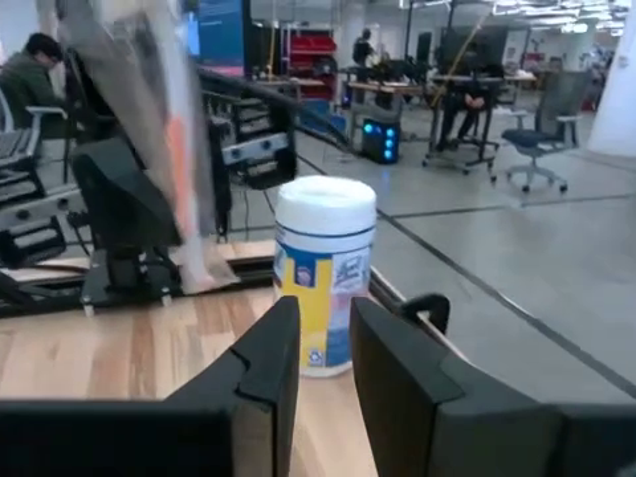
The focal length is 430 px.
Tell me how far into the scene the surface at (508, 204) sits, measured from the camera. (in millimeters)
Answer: 3805 mm from the camera.
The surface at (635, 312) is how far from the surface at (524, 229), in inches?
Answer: I get 42.5 in.
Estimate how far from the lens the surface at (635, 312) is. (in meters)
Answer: That's 2.339 m.
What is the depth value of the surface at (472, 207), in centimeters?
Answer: Somewhere near 373.5 cm.
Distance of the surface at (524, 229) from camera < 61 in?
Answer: nope
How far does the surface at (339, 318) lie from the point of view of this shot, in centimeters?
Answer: It's roughly 46.4 cm from the lens.
